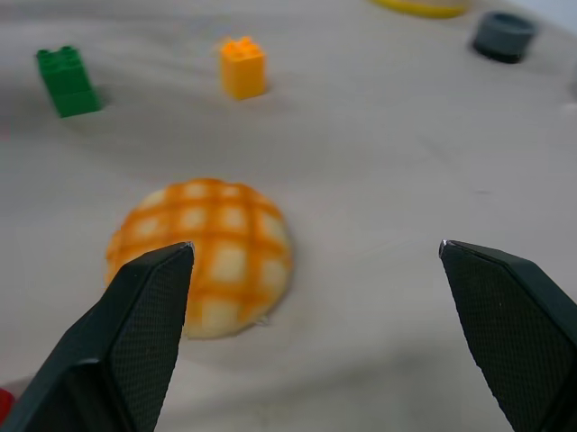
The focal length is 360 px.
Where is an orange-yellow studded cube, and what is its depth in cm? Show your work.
Position in the image: (235, 227)
Endpoints: (135, 207), (278, 300)
Apparent size = √((278 - 135)² + (300 - 207)²) = 171 px
Real size ≈ 8.9 cm
Distance = focal length × real size / apparent size = 360 × 8.9 / 171 = 18.7 cm
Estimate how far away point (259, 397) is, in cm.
15.9
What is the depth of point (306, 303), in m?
0.190
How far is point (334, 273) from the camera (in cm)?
20.3
